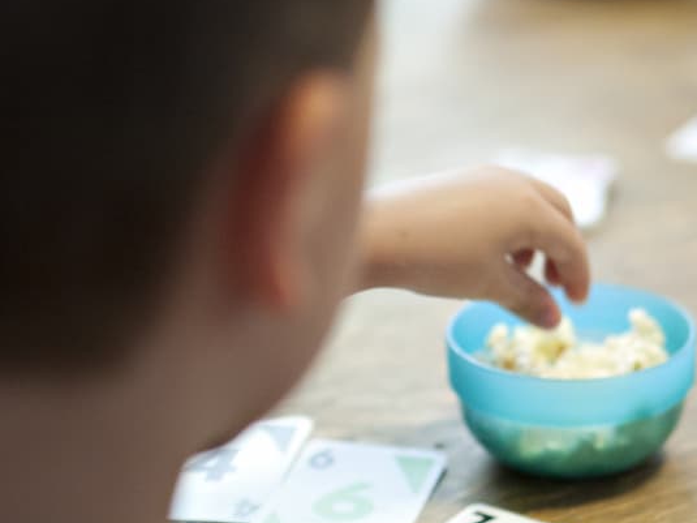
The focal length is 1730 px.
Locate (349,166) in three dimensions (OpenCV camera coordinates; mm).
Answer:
(1, -35, 647)

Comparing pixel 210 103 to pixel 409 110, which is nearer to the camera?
pixel 210 103

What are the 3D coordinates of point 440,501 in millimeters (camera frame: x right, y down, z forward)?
(52, 134, 965)

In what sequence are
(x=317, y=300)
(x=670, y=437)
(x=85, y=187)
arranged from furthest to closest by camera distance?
(x=670, y=437), (x=317, y=300), (x=85, y=187)

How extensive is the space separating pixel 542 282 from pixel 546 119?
565mm

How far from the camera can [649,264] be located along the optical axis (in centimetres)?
126

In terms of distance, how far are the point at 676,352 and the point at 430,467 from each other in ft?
0.51

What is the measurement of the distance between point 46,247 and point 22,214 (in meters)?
0.01

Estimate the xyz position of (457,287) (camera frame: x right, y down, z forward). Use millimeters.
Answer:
(63, 15, 990)

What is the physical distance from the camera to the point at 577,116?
1581 millimetres

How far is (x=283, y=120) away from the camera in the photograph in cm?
57

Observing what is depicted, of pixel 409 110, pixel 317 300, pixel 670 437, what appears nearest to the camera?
pixel 317 300

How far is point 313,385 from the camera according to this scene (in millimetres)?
1110

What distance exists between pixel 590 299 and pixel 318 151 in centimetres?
55

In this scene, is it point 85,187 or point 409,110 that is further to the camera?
point 409,110

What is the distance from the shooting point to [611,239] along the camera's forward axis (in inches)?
51.3

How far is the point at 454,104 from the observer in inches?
63.5

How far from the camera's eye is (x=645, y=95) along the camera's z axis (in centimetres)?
163

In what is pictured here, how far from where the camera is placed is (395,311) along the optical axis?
3.95 ft

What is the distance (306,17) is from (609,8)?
1390 millimetres

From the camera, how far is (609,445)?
0.96 m

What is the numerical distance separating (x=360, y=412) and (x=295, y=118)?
52 cm

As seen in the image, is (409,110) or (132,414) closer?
(132,414)
